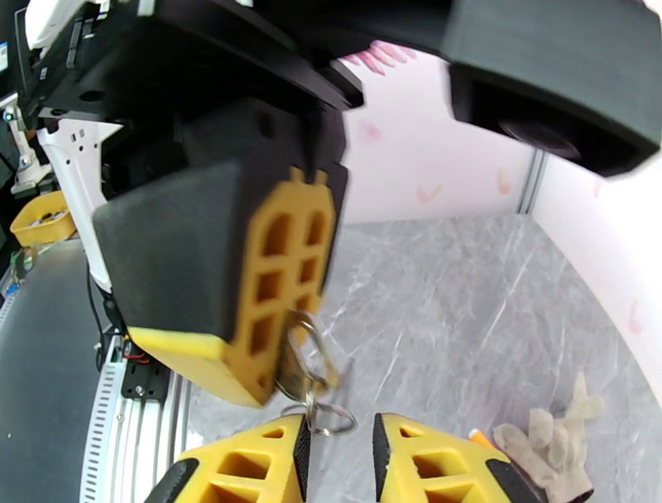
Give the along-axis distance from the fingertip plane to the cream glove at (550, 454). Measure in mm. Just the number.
95
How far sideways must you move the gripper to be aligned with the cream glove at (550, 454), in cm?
24.5 right
